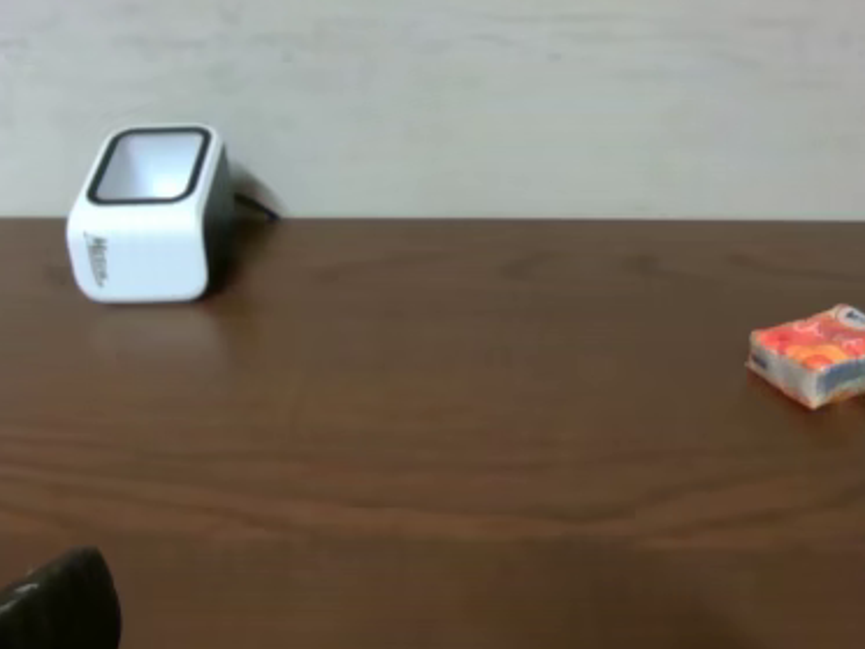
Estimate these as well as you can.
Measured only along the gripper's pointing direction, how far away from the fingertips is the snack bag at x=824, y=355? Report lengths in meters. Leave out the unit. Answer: 0.279
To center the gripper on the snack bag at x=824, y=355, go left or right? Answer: right
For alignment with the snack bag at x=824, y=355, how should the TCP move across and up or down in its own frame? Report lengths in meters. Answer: right: 0.177, down: 0.104
